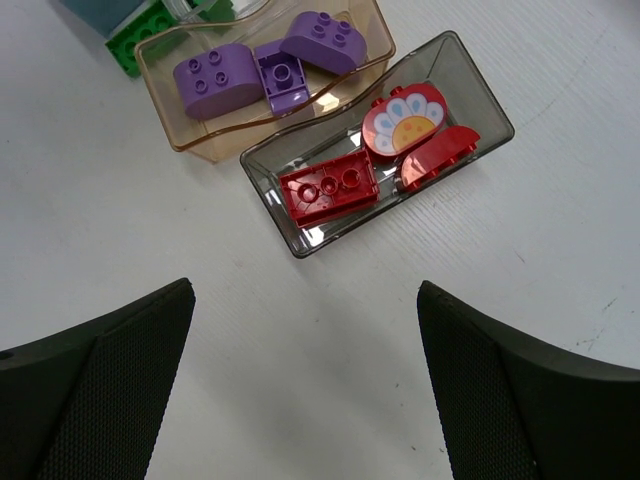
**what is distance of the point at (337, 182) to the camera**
About 10.6 inches from the camera.

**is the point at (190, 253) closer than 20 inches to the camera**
yep

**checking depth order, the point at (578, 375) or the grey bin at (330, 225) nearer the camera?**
It's the point at (578, 375).

